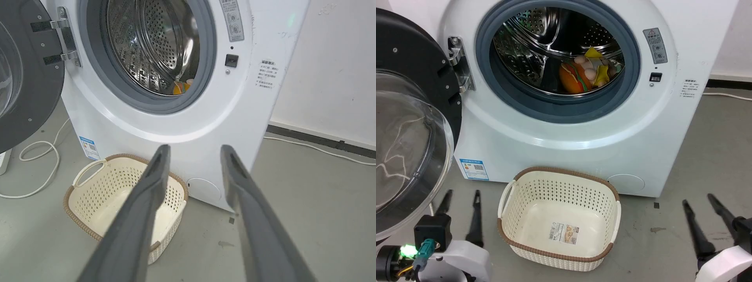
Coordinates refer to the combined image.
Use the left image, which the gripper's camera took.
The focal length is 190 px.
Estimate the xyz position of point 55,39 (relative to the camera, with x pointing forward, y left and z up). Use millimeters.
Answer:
(447, 316, 243)

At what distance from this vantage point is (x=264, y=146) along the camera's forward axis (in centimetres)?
90.6

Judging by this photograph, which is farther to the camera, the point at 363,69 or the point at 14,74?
the point at 363,69

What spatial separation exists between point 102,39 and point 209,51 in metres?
0.321

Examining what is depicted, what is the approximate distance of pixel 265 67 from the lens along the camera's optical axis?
0.324 m

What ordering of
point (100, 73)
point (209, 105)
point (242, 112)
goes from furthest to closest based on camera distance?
point (100, 73) → point (209, 105) → point (242, 112)

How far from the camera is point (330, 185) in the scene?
741 mm

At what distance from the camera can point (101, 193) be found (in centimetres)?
62.4

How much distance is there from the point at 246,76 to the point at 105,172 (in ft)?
1.657

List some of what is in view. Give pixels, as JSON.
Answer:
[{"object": "looped cable", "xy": [59, 159]}]

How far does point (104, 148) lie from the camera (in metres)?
0.688

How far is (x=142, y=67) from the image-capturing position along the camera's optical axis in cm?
76.6

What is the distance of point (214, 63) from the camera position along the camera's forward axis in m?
0.381

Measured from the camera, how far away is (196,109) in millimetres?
457

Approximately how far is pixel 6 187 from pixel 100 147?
1.287 feet

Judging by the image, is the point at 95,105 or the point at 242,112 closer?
the point at 242,112

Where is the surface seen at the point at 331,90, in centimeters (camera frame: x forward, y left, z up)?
(77.1, -59.4, 21.2)

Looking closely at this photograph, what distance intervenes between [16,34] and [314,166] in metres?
1.060
